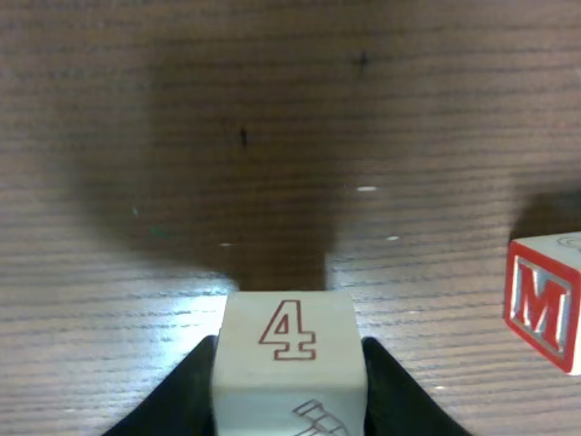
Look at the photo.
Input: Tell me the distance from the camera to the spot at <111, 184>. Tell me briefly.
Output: Approximately 0.109 m.
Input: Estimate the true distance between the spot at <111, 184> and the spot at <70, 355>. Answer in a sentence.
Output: I get 0.056 m.
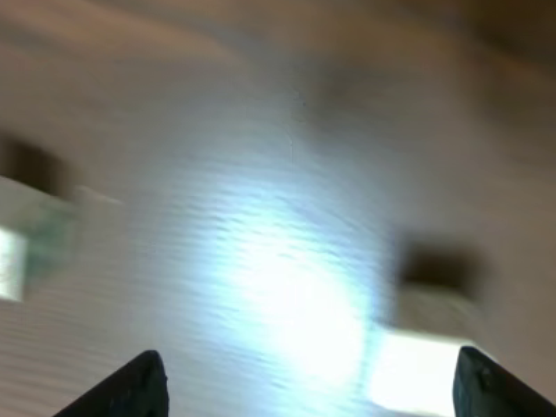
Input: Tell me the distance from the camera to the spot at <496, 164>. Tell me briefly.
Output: Approximately 0.138 m.
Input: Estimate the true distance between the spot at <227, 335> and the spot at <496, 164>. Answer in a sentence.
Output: I get 0.119 m.
